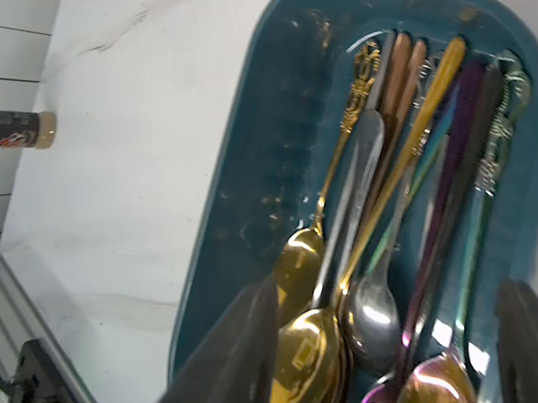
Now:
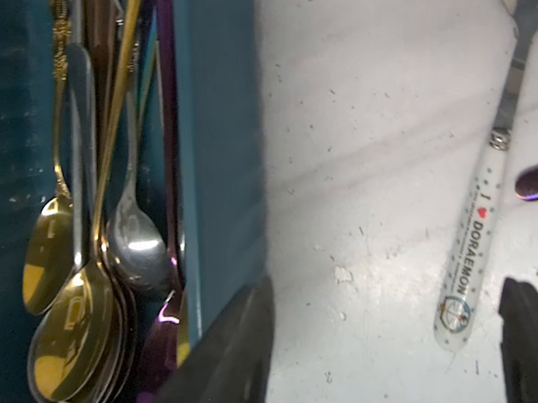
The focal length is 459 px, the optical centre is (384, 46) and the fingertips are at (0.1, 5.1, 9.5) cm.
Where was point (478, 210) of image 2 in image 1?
out of view
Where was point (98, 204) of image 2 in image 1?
[351, 262]
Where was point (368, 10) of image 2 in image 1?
out of view
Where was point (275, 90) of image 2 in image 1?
out of view
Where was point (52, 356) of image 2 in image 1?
[280, 383]
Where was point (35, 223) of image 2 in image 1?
[285, 245]
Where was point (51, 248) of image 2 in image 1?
[295, 278]
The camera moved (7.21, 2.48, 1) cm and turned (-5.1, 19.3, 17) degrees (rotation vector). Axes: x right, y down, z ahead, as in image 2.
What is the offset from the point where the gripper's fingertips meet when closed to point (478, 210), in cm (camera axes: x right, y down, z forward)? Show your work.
Match in image 1: out of view, so can't triangulate
Depth ≈ 18.4 cm
Right of the camera ≈ 3.7 cm
Down from the camera ≈ 6.1 cm
From the fingertips = (right, down, depth) - fingertips = (3.7, 6.1, 18.4) - (0.1, 5.1, 9.5) = (3.6, 1.0, 8.9) cm
If I closed now, would that point be between the fingertips? no
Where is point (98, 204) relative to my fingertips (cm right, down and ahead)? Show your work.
Match in image 1: (351, 262)
Lens distortion: small
With the camera's turn undone = (351, 262) rotated by (5.1, -19.3, -17) degrees = (255, 249)
Parallax in x = 255 - 98 = 157 px
Pixels from centre = 255 - 384 = -129 px
Depth = (focal length * move right - pixels from centre * move ahead) / parallax = (459 * 7.21 - (-129) * 1) / 157 = (3309.39 - (-129)) / 157 = 3438.39 / 157 = 21.9 cm
Right of the camera ≈ -13.6 cm
Down from the camera ≈ 7.0 cm
From the fingertips = (right, down, depth) - fingertips = (-13.6, 7.0, 21.9) - (0.1, 5.1, 9.5) = (-13.7, 1.9, 12.4) cm
If I closed now, would that point be between the fingertips? no
